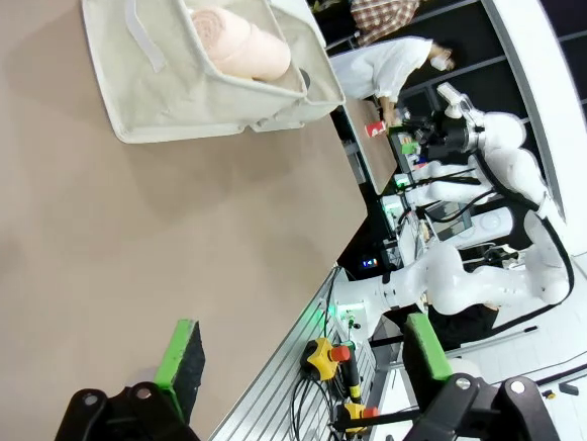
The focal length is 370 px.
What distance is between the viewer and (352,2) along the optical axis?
3.019 m

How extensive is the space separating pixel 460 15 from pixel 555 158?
2088 millimetres

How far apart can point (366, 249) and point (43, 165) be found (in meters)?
2.165

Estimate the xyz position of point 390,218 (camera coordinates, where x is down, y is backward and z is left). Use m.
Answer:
(-0.009, -2.099, -0.569)

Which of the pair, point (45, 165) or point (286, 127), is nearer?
point (45, 165)

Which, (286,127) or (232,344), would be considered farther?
(286,127)

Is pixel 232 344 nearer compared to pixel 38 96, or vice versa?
pixel 38 96

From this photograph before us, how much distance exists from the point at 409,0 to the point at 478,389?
3678 millimetres

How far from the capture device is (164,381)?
10.8 centimetres

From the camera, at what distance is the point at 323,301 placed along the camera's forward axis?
3.389ft

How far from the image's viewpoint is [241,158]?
0.586m

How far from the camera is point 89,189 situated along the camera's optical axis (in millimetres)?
313

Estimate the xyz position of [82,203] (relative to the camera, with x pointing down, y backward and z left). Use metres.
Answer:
(-0.016, -0.302, 0.197)

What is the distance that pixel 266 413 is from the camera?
65.4 centimetres

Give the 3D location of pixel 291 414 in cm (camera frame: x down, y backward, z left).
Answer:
(41.9, -71.8, 0.5)

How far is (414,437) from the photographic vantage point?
0.253 feet

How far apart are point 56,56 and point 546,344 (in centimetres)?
379.7

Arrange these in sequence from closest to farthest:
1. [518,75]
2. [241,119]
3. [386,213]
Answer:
[241,119]
[386,213]
[518,75]

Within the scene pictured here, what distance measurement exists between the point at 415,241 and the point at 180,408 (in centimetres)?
258.9

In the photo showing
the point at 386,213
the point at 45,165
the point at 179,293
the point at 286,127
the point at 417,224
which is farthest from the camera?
the point at 417,224

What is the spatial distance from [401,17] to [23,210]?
3.605 meters

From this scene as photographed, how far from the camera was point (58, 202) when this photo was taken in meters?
0.278

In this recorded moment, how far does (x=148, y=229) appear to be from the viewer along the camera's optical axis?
1.211ft
